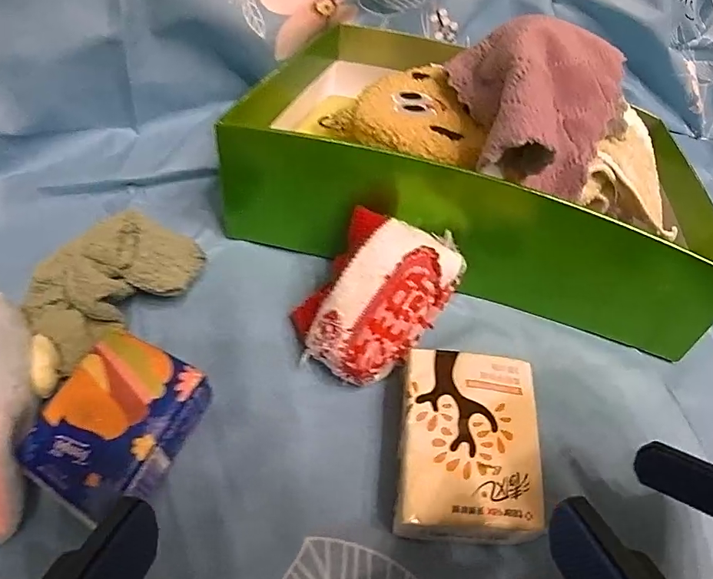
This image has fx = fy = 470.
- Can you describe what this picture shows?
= A box holding a plush toy and cloths sits on a patterned fabric sheet, with two small printed packs and crumpled cloths lying in front of it.
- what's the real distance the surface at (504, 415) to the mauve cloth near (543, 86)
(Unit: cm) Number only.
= 15.5
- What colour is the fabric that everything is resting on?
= Light blue
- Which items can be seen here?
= An open box, plush toy, cloths, two small packs, and gripper parts
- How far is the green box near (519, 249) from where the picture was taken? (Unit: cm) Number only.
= 20.9
